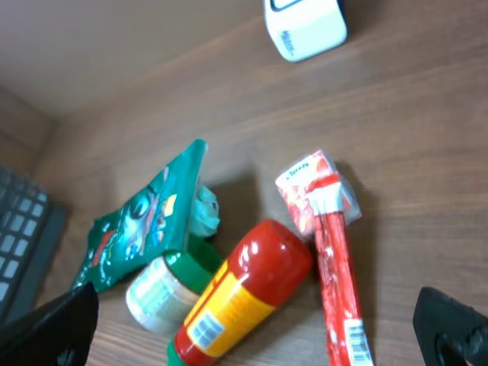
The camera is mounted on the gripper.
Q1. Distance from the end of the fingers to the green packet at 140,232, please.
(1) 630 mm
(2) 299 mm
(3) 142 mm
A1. (2) 299 mm

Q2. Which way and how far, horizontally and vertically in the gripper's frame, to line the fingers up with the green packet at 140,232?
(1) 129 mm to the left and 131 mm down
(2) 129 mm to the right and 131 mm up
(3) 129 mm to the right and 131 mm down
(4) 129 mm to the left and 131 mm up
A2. (1) 129 mm to the left and 131 mm down

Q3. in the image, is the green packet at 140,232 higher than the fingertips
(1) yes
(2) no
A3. (1) yes

